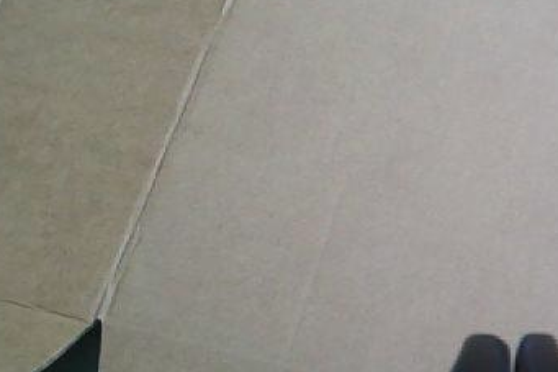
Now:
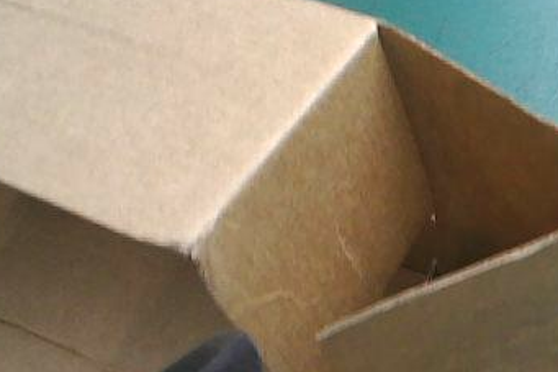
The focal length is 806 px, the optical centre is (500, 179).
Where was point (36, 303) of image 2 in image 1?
out of view
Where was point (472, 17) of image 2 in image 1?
out of view
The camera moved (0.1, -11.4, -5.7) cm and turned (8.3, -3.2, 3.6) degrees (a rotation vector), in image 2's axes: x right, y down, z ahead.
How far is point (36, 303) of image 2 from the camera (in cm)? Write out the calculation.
In image 1: out of view, so can't triangulate
Estimated depth ≈ 43.1 cm
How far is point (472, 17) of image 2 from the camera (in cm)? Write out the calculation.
In image 1: out of view, so can't triangulate
Estimated depth ≈ 48.0 cm
